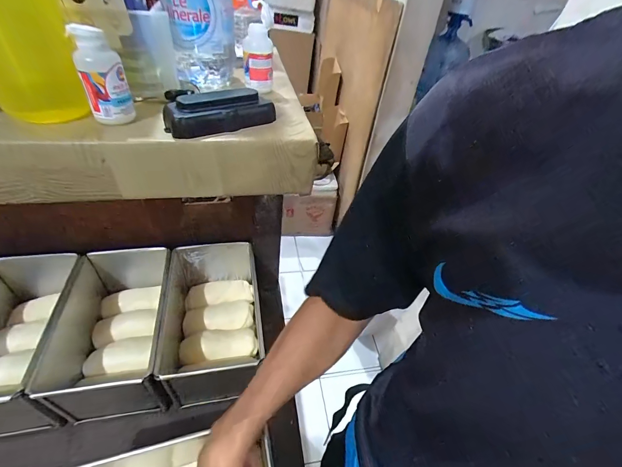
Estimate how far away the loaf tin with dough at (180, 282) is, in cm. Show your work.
Edge pixels: (209, 244), (209, 403)
Physical span ≈ 30.2 cm
Apparent span = 403 - 244 = 159 px
Focal length ≈ 310 px
Depth = focal length × physical span / apparent span = 310 × 30.2 / 159 = 58.9 cm
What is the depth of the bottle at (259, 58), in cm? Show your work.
Edge pixels: (259, 23), (259, 92)
Physical span ≈ 8.8 cm
Apparent span = 92 - 23 = 69 px
Depth = focal length × physical span / apparent span = 310 × 8.8 / 69 = 39.5 cm
